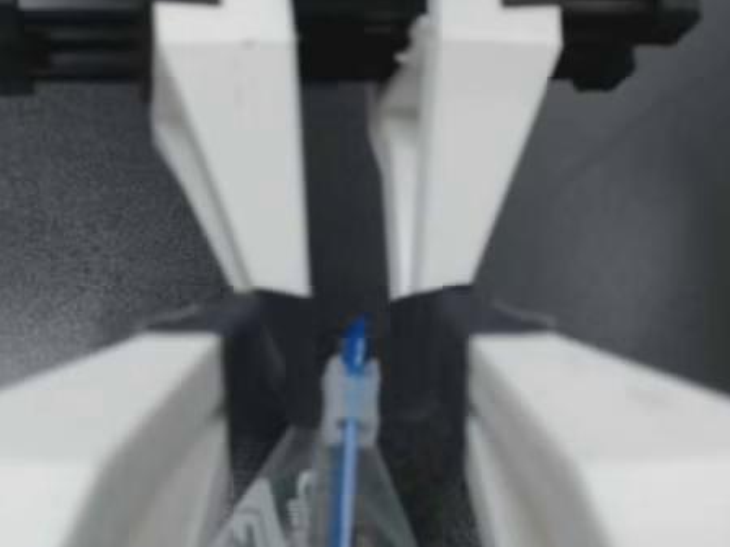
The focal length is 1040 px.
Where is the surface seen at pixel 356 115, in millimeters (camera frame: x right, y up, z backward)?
(-3, 58, -380)

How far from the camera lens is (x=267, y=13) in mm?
153

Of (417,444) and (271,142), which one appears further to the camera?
(417,444)

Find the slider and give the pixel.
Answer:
(351, 391)

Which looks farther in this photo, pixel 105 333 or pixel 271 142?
pixel 105 333

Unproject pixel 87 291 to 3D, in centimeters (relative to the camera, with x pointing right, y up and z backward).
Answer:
(-9.0, -0.6, -33.3)

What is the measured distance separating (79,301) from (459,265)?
203 millimetres

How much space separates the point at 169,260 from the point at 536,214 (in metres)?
0.131

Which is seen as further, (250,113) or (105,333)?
(105,333)

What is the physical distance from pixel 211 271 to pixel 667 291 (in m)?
0.159

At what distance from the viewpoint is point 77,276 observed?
1.099 feet

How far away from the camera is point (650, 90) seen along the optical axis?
0.408 metres

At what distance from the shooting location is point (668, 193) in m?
0.388

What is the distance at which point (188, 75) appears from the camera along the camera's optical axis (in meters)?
0.150

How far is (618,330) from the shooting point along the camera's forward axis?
0.358 m

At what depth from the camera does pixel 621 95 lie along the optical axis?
40.5 cm

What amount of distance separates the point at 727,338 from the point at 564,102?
0.107 metres

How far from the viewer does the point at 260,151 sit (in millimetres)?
154
